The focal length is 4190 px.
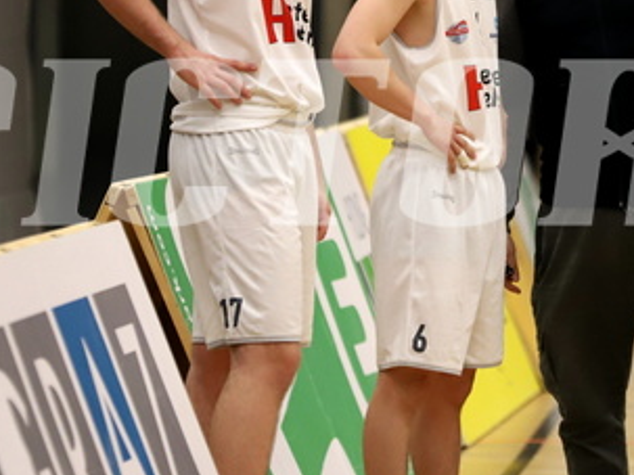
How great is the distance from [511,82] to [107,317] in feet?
7.50

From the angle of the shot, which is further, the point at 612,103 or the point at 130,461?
the point at 612,103

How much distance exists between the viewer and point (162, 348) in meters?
8.31

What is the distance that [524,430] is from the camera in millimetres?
14758

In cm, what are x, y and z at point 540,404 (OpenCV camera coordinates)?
(85, 64, 1596)

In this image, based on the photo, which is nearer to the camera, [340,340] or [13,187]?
[340,340]

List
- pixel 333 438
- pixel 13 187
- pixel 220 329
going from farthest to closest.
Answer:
pixel 13 187, pixel 333 438, pixel 220 329

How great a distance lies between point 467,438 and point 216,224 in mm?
5546

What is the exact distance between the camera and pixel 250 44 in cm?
880

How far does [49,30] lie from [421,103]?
60.8 ft

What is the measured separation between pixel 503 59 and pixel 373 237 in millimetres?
647

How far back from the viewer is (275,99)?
8810 mm

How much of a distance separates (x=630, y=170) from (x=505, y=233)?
376 mm

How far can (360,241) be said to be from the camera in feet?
44.1

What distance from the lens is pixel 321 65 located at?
23.5 metres

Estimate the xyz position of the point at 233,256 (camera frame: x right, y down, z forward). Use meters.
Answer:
(-0.17, 0.04, 8.66)

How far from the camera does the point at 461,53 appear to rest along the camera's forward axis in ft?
31.4

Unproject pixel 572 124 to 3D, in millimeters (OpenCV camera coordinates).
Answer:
(581, -257, 9513)

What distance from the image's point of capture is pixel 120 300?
8.06m

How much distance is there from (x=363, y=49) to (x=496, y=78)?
2.32ft

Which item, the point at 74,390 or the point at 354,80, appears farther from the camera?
the point at 354,80

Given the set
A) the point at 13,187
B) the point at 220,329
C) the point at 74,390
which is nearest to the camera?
the point at 74,390

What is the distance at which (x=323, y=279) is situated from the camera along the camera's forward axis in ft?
40.7
